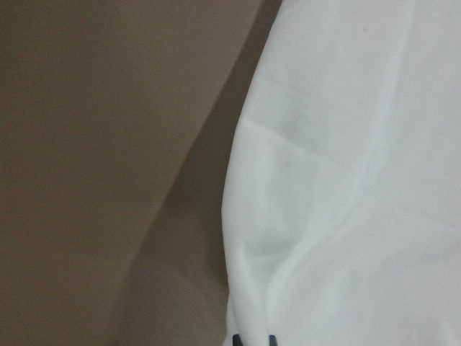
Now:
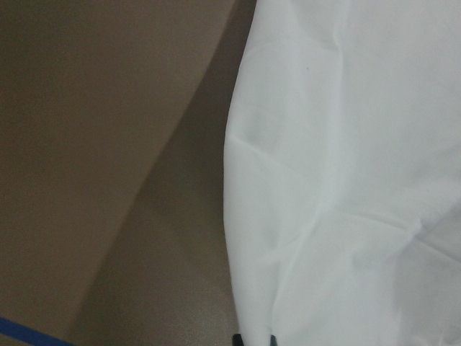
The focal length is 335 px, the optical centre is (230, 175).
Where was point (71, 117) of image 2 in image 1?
[48, 119]
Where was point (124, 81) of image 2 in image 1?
[114, 74]
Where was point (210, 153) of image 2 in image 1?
[223, 163]
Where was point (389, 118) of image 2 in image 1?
[438, 118]
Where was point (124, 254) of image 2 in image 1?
[116, 291]
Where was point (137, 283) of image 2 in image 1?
[133, 327]
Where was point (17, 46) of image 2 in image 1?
out of view
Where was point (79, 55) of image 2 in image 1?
[57, 40]
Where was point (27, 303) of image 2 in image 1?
out of view
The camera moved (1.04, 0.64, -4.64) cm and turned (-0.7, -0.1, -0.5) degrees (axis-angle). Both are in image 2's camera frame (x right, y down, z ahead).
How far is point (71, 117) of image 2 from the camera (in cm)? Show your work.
In image 1: (48, 119)
Lens distortion: small
Without the rotation = (48, 119) rotated by (0.7, 0.1, 0.5) degrees = (49, 113)
Disparity in x = 49 - 71 = -22 px
Pixels from centre = 49 - 230 = -181 px
Depth = (focal length × move right - pixels from centre × move ahead) / disparity = (335 × 1.04 - (-181) × (-4.64)) / (-22) = (348.4 - 839.84) / (-22) = -491.44 / (-22) = 22.3 cm
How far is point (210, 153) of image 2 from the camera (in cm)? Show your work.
In image 1: (223, 163)
Lens distortion: small
Without the rotation = (223, 163) rotated by (0.7, 0.1, 0.5) degrees = (224, 159)
Disparity in x = 224 - 210 = 14 px
Pixels from centre = 224 - 230 = -6 px
Depth = (focal length × move right - pixels from centre × move ahead) / disparity = (335 × 1.04 - (-6) × (-4.64)) / 14 = (348.4 - 27.84) / 14 = 320.56 / 14 = 22.9 cm
